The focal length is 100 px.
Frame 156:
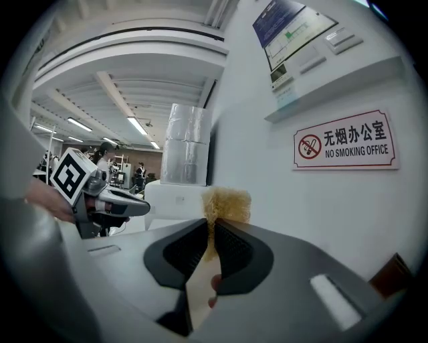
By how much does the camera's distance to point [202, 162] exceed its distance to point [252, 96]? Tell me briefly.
Roughly 37.5 cm farther from the camera.
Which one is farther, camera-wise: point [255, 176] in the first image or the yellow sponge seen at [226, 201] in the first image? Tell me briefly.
The farther one is point [255, 176] in the first image.
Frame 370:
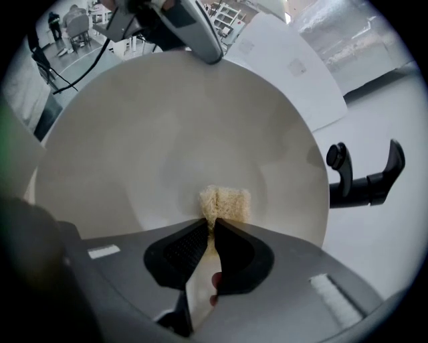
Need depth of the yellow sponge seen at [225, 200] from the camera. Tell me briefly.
The camera is 11.9 cm from the yellow sponge seen at [225, 200].
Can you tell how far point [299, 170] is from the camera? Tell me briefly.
Somewhere near 10.9 cm.
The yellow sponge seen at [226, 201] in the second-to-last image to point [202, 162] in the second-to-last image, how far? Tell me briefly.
Just about 70.6 cm.
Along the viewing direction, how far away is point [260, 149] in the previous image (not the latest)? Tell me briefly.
37.8 cm.
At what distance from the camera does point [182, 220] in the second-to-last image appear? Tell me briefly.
Estimated at 65.7 cm.
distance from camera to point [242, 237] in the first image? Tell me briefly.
6.7 cm from the camera.
